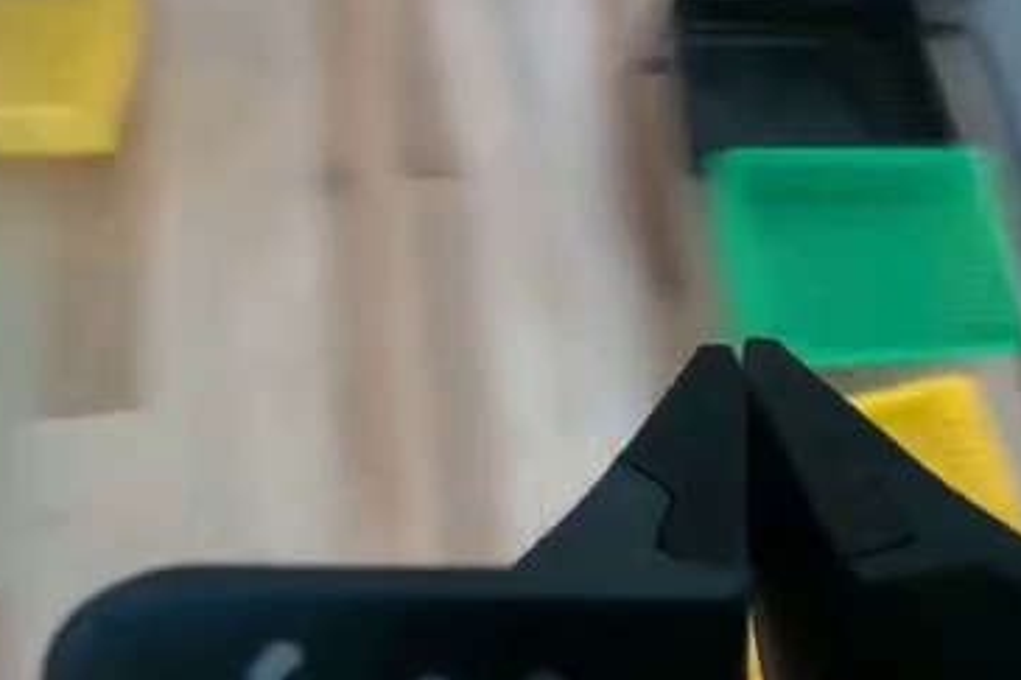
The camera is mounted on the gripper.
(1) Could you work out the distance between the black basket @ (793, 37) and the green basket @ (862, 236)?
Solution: About 13.0 centimeters.
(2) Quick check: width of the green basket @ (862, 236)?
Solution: About 15.9 centimeters.
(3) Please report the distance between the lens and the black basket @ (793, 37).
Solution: About 55.4 centimeters.
